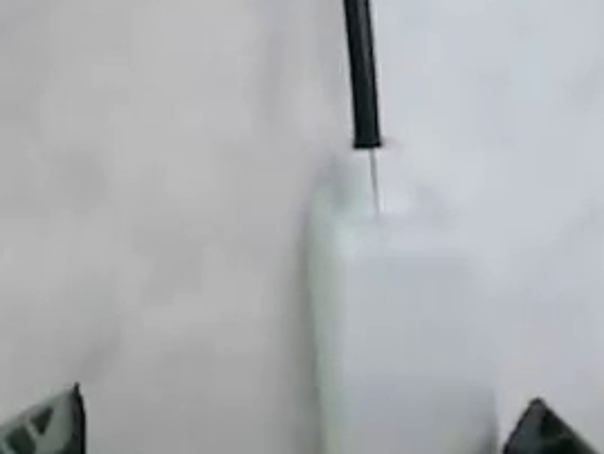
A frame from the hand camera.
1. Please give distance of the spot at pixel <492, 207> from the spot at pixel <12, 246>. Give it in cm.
6.9 cm.
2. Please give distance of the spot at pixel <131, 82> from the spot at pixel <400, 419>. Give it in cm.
6.4 cm.
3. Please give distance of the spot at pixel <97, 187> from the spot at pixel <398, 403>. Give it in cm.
5.5 cm.
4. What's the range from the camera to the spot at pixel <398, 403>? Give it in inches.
6.1 in.
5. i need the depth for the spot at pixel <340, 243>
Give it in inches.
5.7 in.
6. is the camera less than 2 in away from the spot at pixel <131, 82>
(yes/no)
No.
